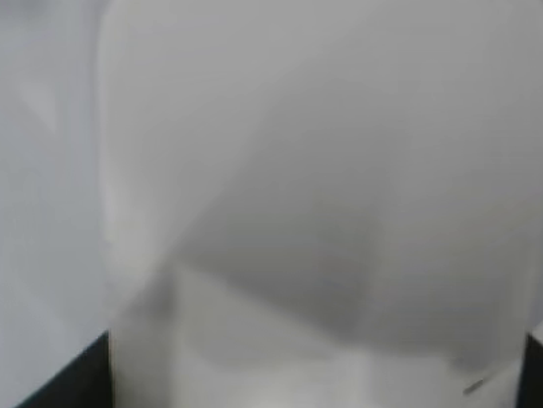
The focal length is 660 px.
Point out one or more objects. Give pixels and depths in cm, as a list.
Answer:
- eraser [326,185]: 8.6 cm

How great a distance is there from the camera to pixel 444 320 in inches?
3.60

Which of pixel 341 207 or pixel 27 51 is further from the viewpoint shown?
pixel 27 51

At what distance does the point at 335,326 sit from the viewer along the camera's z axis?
9.1 centimetres

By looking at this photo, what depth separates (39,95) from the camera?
0.405 feet

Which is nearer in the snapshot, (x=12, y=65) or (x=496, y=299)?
(x=496, y=299)

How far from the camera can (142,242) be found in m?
0.09

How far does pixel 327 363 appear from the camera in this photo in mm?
92

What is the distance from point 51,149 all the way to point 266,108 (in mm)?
58

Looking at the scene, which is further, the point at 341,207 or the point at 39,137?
the point at 39,137

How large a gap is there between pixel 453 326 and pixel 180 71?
51mm

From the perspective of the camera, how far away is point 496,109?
86mm

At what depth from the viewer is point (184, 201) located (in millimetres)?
88

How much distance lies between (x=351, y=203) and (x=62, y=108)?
0.208 ft

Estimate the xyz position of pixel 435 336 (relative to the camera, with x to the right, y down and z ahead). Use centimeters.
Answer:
(2.3, 1.9, 9.2)

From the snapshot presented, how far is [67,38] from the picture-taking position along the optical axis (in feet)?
0.39

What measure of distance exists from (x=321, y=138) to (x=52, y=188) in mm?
66

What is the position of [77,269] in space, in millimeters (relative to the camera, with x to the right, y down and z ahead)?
(-39, 13, 135)
